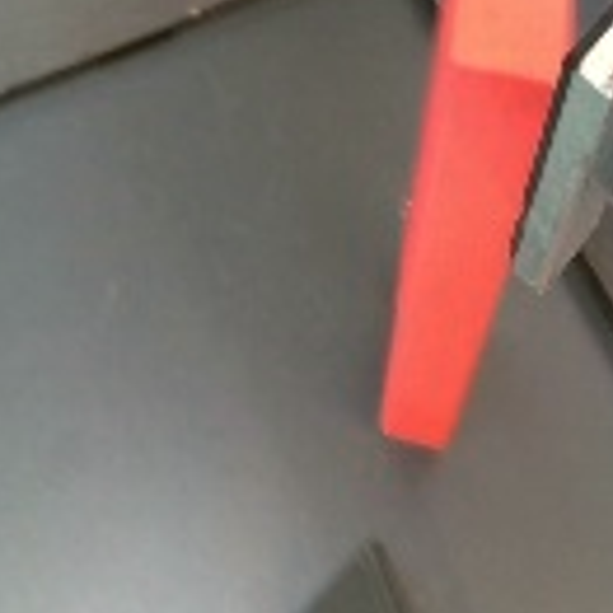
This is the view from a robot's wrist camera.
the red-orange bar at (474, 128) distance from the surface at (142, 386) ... 169 mm
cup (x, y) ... Cup not visible
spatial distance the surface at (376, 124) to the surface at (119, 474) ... 155 mm
